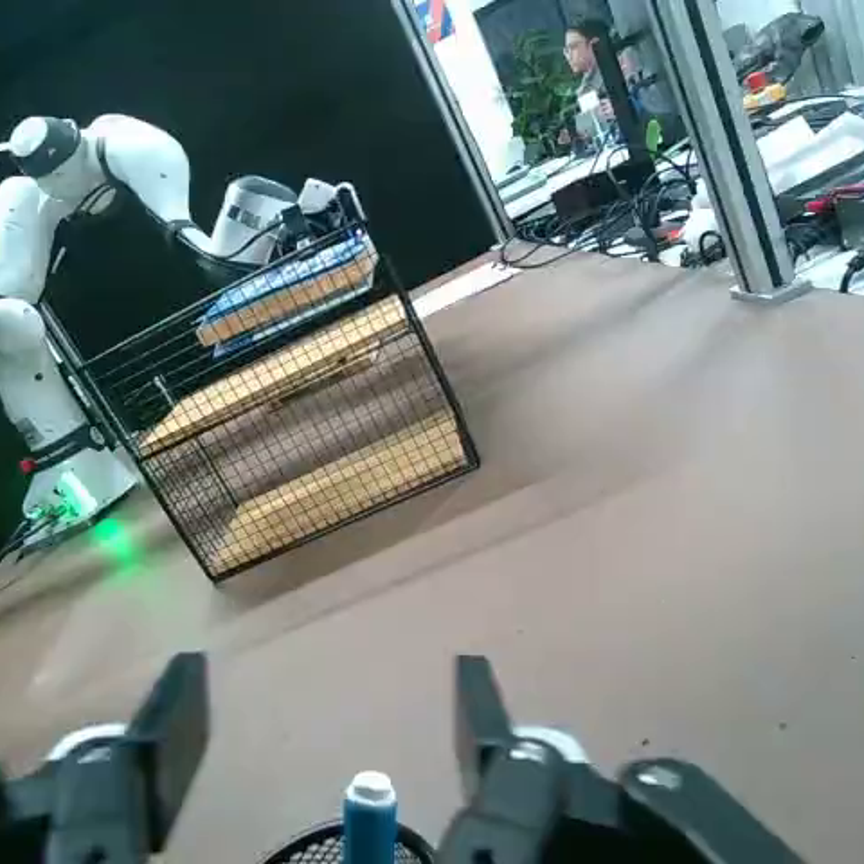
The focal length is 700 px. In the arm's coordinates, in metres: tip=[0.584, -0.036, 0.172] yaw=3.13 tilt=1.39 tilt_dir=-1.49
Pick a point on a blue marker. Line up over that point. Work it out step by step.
Blue marker: at (369, 798)
Where the gripper would land: (401, 788)
Gap right in the image ~ -0.007 m
Gap up in the image ~ -0.002 m
Image right, in the arm's axes = (cos(yaw), sin(yaw)) = (cos(3.13), sin(3.13)) = (-1.000, 0.012)
Image up, in the arm's axes = (-sin(yaw), cos(yaw)) = (-0.012, -1.000)
Move = gap right * image right + gap up * image up = -0.007 * (-1.000, 0.012) + (-0.002) * (-0.012, -1.000) = (0.007, 0.002) m
New position = tip + move = (0.584, -0.036) + (0.007, 0.002) = (0.591, -0.034) m
Distance to move = sqrt(0.007**2 + 0.002**2) = 0.007 m
Lined up before moving (within 0.02 m)? 0.007 < 0.02, so yes
